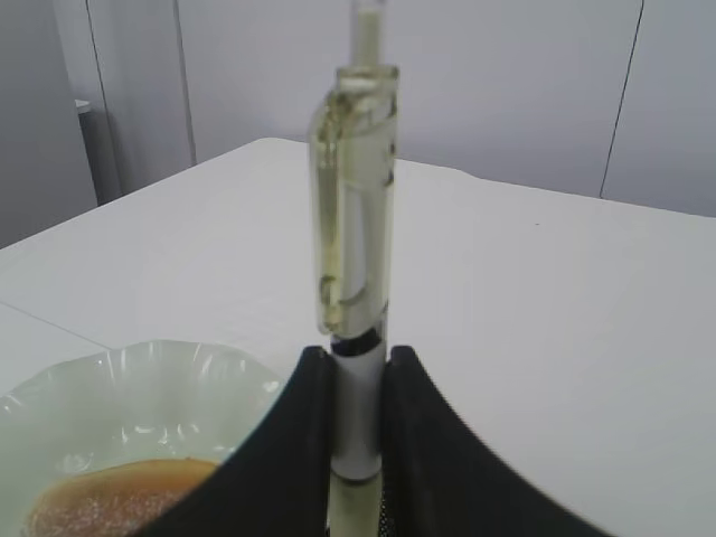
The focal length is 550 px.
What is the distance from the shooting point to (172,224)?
75.0cm

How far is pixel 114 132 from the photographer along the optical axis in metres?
1.54

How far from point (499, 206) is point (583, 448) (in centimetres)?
44.4

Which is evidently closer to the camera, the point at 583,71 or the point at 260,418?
the point at 260,418

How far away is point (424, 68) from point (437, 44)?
0.04 meters

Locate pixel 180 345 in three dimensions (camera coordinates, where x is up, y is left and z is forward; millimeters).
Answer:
(-76, 139, 426)

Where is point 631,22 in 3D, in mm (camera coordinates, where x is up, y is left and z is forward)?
(311, -376, 766)

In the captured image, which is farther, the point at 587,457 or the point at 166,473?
the point at 587,457

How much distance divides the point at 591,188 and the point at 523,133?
0.456 feet

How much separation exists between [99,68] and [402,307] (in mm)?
1245

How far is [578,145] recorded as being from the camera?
86.4 centimetres

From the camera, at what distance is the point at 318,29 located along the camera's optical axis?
39.05 inches

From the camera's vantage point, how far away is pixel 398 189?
0.85 m

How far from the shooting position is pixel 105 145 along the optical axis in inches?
62.66

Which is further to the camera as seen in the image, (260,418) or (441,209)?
(441,209)

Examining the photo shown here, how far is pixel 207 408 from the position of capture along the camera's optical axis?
407 millimetres

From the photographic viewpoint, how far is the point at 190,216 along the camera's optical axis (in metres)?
0.77
